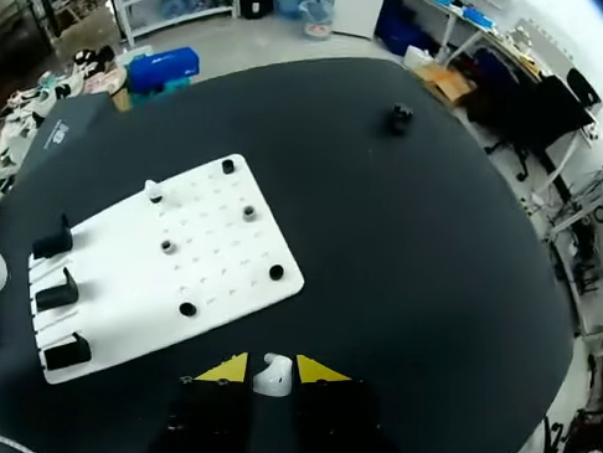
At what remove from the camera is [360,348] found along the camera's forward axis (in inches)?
8.14

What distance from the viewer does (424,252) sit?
254mm

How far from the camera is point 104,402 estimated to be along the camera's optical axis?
150mm

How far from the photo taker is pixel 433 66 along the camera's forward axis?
66.51 inches

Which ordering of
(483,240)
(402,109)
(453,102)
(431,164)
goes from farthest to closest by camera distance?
(453,102) > (402,109) > (431,164) > (483,240)

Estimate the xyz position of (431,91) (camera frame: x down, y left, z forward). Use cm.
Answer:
(-26.4, -25.2, 41.0)

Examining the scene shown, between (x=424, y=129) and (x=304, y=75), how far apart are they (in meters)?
0.201

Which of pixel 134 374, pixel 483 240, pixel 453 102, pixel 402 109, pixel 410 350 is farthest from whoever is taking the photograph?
pixel 453 102

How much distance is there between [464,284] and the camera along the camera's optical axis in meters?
0.245

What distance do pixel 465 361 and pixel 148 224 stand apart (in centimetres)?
35.5

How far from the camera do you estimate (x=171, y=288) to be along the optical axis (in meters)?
0.201

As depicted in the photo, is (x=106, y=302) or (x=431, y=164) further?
(x=431, y=164)

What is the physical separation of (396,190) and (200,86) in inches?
12.36

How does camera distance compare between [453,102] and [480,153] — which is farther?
[453,102]

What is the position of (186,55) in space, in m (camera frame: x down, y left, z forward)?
(-0.854, 0.516, 0.983)

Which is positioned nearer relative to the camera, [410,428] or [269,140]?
[410,428]

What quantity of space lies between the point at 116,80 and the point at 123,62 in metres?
0.589

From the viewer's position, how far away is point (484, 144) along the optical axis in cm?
161.1

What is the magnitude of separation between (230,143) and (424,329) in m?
0.288

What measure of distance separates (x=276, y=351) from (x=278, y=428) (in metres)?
0.070

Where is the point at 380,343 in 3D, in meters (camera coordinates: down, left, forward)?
(0.102, -0.073, 0.210)

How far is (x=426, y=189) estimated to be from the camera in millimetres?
291

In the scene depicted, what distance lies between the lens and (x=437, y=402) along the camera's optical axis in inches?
7.44
